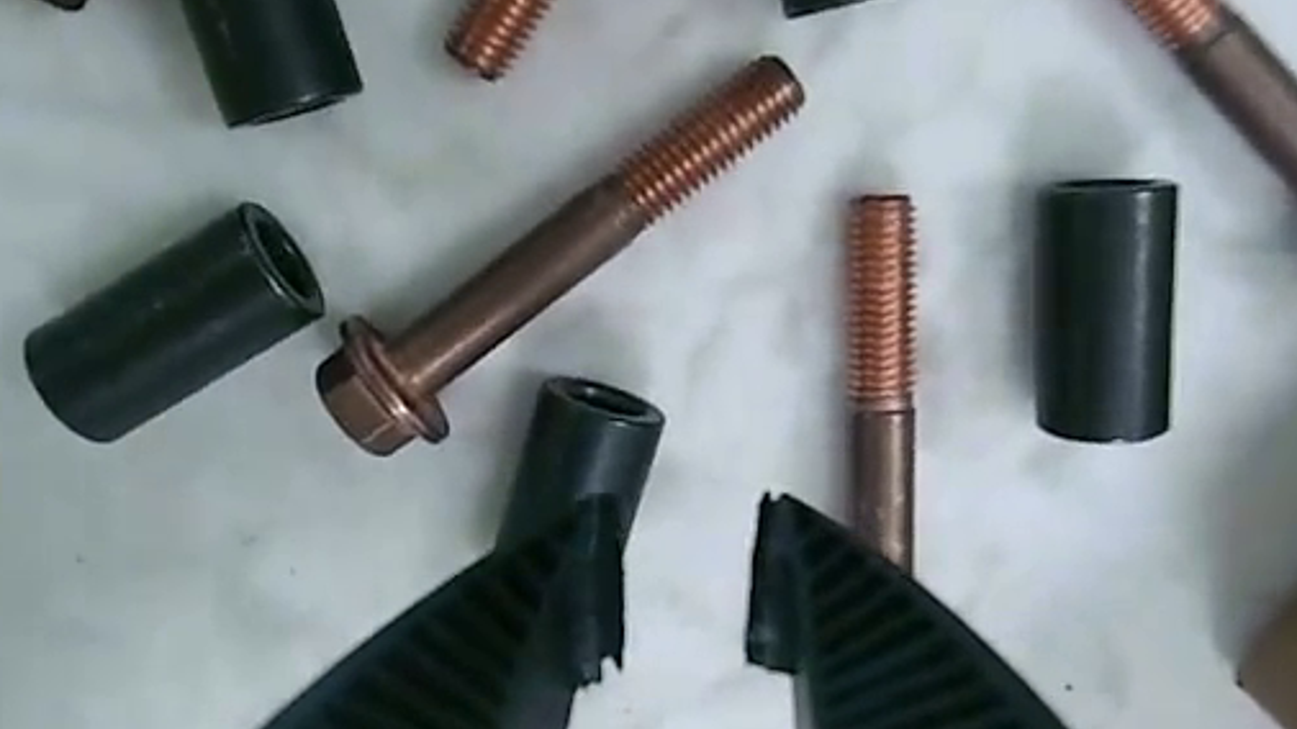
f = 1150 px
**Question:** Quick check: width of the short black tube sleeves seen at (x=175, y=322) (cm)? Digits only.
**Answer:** 1.7

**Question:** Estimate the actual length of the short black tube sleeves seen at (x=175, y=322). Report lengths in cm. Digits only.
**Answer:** 3.6

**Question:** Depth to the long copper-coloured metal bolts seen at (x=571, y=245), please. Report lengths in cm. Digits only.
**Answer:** 15.0

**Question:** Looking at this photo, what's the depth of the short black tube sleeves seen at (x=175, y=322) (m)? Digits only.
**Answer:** 0.144

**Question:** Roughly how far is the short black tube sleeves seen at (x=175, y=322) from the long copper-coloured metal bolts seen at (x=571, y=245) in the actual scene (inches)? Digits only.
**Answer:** 2.0

